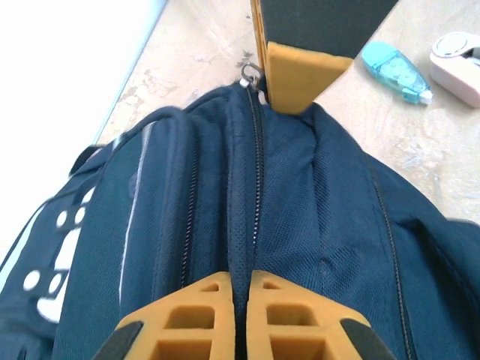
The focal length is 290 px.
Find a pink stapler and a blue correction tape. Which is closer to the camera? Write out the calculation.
Pink stapler: at (455, 52), depth ≈ 23.8 cm
Blue correction tape: at (385, 63), depth ≈ 27.7 cm
Depths: 23.8 < 27.7
Answer: pink stapler
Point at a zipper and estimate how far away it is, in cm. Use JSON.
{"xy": [256, 109], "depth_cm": 12.4}
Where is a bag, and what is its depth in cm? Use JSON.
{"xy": [169, 190], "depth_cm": 11.4}
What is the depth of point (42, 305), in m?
0.220
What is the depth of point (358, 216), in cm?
11.8
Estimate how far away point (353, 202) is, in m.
0.121
